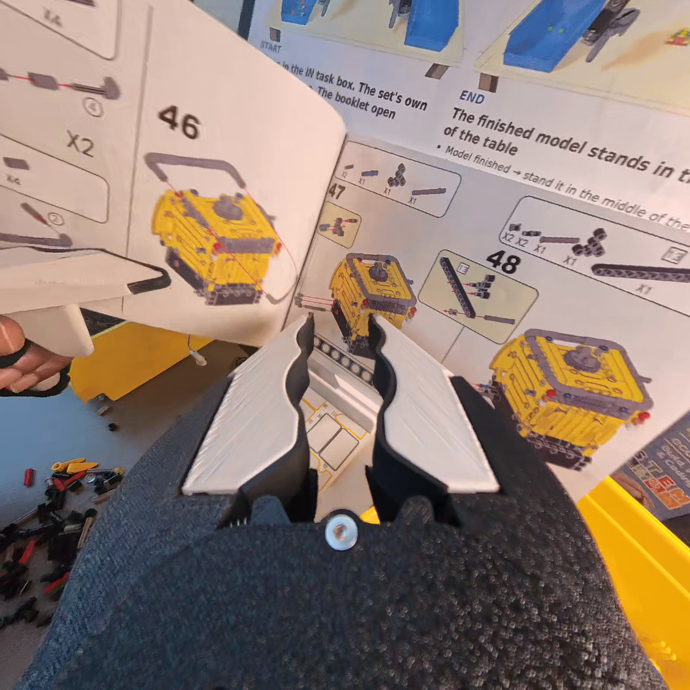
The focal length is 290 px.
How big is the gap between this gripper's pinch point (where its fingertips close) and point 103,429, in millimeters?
326

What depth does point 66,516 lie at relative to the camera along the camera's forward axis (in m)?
0.259

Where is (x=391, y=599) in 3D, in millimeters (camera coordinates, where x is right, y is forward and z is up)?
(7, 44, -39)

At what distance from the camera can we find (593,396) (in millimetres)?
115

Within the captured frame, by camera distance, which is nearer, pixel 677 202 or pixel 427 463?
pixel 427 463

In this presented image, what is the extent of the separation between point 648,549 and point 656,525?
23 millimetres

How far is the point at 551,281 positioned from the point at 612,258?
19mm

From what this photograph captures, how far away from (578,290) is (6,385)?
0.933ft

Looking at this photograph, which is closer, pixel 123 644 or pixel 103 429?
pixel 123 644

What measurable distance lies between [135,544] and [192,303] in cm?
12.3

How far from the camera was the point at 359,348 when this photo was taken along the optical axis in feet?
0.564

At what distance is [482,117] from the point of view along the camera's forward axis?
4.99 inches

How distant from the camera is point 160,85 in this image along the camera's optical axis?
0.109m

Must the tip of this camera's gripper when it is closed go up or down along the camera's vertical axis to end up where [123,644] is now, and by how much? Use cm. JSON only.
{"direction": "down", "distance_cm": 5.5}

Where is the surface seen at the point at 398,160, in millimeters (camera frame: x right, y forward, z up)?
(26, 142, 91)

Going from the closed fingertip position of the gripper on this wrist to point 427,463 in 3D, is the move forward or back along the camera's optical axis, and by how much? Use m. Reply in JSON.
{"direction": "back", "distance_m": 0.085}

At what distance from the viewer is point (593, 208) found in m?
0.108

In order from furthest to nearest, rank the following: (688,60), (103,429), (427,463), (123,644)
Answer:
(103,429)
(688,60)
(427,463)
(123,644)

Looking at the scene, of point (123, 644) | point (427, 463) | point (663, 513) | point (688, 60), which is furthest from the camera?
point (663, 513)

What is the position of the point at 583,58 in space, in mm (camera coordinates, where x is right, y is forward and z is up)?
(89, 108, 107)

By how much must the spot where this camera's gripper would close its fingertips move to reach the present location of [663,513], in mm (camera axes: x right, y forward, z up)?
(278, 100, -162)

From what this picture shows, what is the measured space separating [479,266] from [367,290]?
5.8 cm

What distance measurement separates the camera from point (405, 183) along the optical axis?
0.467 ft

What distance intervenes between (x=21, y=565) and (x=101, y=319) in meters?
0.267

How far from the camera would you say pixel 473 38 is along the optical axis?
12.4 centimetres

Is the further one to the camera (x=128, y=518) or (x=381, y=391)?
(x=381, y=391)

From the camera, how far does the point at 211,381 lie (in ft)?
1.209
